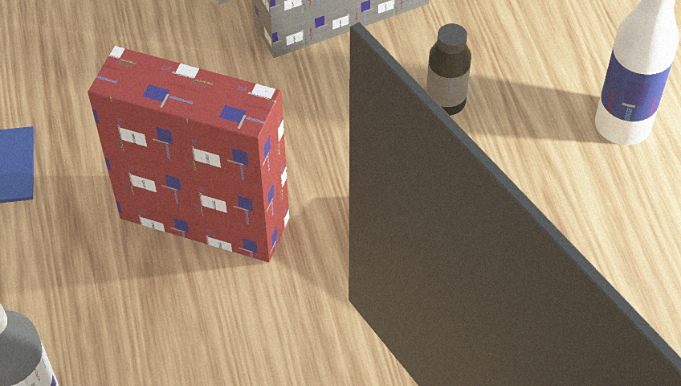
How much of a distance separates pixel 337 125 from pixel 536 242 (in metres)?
0.608

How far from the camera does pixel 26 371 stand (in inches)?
42.95

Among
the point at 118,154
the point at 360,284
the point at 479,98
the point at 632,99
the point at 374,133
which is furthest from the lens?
the point at 479,98

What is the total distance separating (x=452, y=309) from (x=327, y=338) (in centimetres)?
28.8

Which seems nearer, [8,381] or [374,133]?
[374,133]

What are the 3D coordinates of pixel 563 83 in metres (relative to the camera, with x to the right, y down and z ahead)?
(0.243, -0.120, 1.408)

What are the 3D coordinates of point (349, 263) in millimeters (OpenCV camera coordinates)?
(8, 61, 1114)

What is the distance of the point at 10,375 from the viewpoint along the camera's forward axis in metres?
1.080

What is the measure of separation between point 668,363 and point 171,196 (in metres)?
0.626

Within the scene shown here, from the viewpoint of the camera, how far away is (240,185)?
46.46 inches

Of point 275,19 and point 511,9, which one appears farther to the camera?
point 511,9

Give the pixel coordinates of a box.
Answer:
(193, 151)

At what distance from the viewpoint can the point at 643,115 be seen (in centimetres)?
132.0

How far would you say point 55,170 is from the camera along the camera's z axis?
1.343 meters

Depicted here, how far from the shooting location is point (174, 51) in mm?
1435

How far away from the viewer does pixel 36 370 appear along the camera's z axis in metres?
1.106

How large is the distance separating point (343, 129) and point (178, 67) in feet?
0.871

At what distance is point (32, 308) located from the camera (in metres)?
1.248
